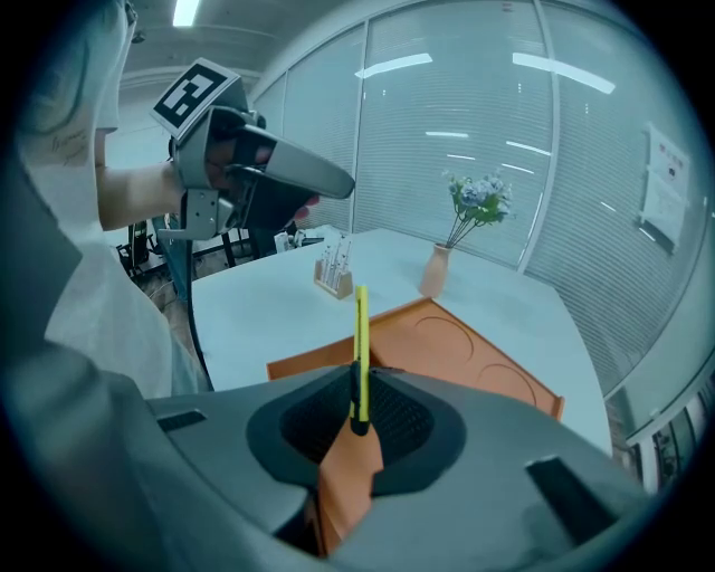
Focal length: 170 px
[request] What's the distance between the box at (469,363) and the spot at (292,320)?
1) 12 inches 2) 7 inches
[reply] 1) 12 inches
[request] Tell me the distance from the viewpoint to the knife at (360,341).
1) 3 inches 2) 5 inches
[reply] 2) 5 inches
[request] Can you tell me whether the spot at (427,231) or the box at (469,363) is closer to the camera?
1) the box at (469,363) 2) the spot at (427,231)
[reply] 1) the box at (469,363)
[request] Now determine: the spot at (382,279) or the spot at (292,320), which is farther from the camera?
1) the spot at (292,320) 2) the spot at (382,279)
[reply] 2) the spot at (382,279)
